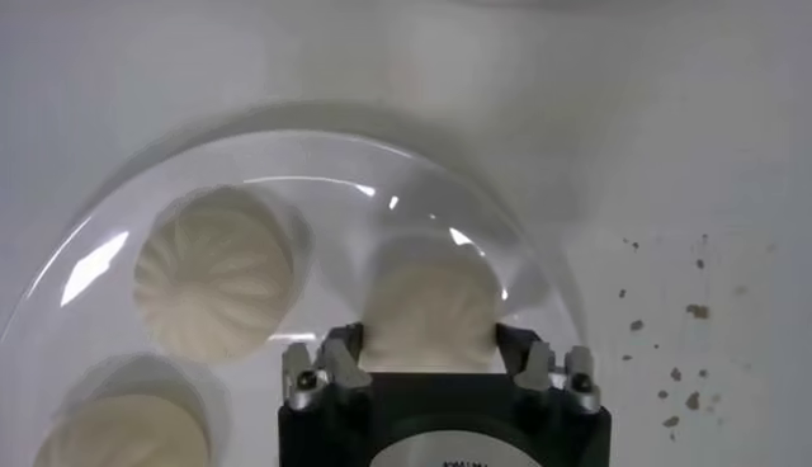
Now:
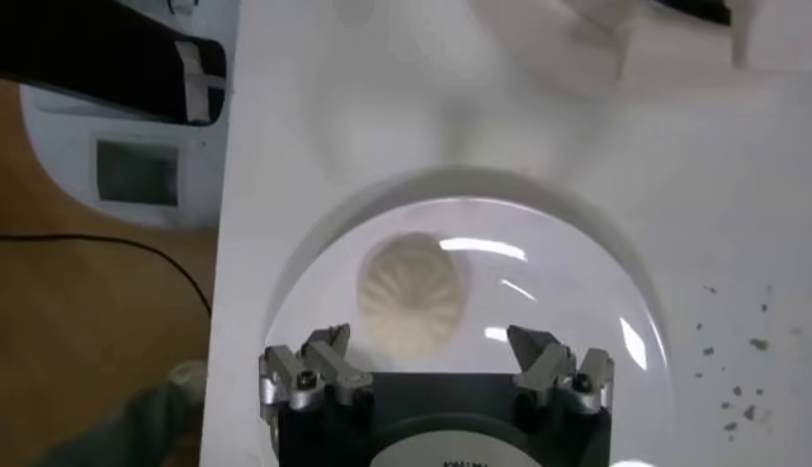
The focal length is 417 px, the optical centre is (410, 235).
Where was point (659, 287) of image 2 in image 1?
[566, 245]
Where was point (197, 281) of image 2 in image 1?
hidden
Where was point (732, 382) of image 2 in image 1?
[669, 364]
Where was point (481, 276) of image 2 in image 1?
[321, 237]
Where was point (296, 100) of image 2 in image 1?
[61, 20]
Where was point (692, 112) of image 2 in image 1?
[589, 18]
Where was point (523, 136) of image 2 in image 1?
[374, 56]
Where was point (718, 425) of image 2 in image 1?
[657, 421]
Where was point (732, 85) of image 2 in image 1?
out of view
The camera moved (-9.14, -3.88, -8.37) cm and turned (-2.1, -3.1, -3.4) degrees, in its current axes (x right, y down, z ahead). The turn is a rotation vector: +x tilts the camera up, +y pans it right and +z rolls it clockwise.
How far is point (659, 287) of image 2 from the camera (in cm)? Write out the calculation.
Match in image 1: (566, 245)
Lens distortion: small
Corrected for the turn = (566, 245) rotated by (2.1, 3.1, 3.4) degrees = (592, 240)
Parallax in x = 592 - 659 = -67 px
Pixels from centre = 592 - 410 = 182 px
Depth = (focal length * move right - pixels from centre * move ahead) / parallax = (417 * (-9.14) - 182 * (-8.37)) / (-67) = (-3811.38 - (-1523.34)) / (-67) = -2288.04 / (-67) = 34.1 cm
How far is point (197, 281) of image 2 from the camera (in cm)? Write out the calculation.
Match in image 1: hidden, so can't triangulate
Depth by eye: about 109.3 cm
